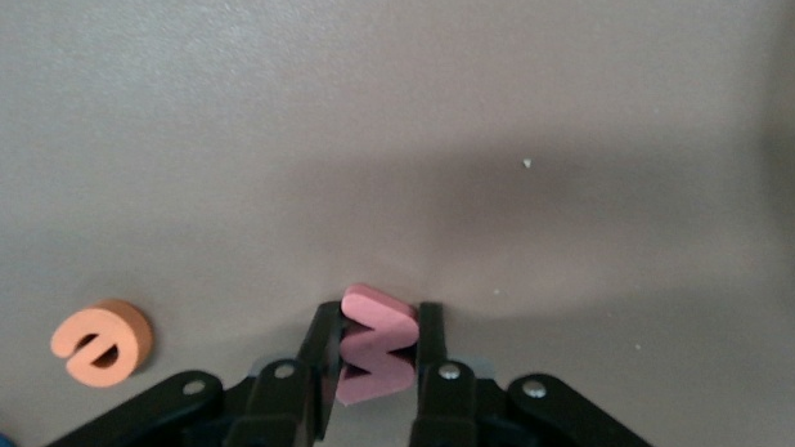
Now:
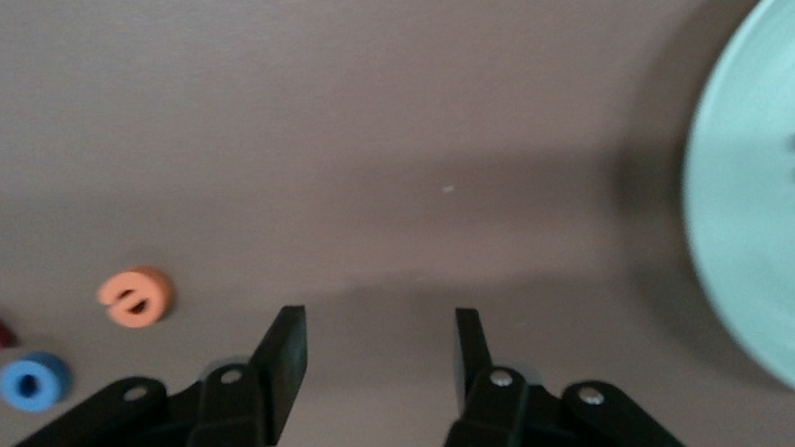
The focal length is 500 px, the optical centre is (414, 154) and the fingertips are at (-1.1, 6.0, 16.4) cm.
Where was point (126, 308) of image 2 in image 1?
[89, 360]
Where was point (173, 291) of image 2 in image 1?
[152, 334]
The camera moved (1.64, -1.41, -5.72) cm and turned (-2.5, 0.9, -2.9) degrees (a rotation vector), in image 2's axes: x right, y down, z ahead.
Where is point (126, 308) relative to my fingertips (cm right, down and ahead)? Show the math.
Same point in image 1: (89, 360)
Lens distortion: small
Corrected for the turn = (89, 360) rotated by (2.5, -0.9, 2.9) degrees = (74, 320)
Shift in x = 74 − 126 = -52 px
Pixels from centre = 74 − 414 = -340 px
Depth = (focal length × move right − pixels from centre × move ahead) ÷ shift = (500 × 1.64 − (-340) × (-5.72)) ÷ (-52) = (820 − 1944.8) ÷ (-52) = -1124.8 ÷ (-52) = 21.6 cm
Right of the camera ≈ -12.7 cm
Down from the camera ≈ 6.7 cm
Offset = (right, down, depth) − fingertips = (-12.7, 6.7, 21.6) − (-1.1, 6.0, 16.4) = (-11.6, 0.7, 5.2) cm
Between the fingers? no
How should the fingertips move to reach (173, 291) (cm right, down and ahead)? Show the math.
Same point in image 1: (152, 334)
Lens distortion: small
Corrected for the turn = (152, 334) rotated by (2.5, -0.9, 2.9) degrees = (137, 298)
Shift in x = 137 − 173 = -36 px
Pixels from centre = 137 − 414 = -277 px
Depth = (focal length × move right − pixels from centre × move ahead) ÷ shift = (500 × 1.64 − (-277) × (-5.72)) ÷ (-36) = (820 − 1584.44) ÷ (-36) = -764.44 ÷ (-36) = 21.2 cm
Right of the camera ≈ -10.3 cm
Down from the camera ≈ 5.9 cm
Offset = (right, down, depth) − fingertips = (-10.3, 5.9, 21.2) − (-1.1, 6.0, 16.4) = (-9.2, -0.1, 4.8) cm
Between the fingers? no
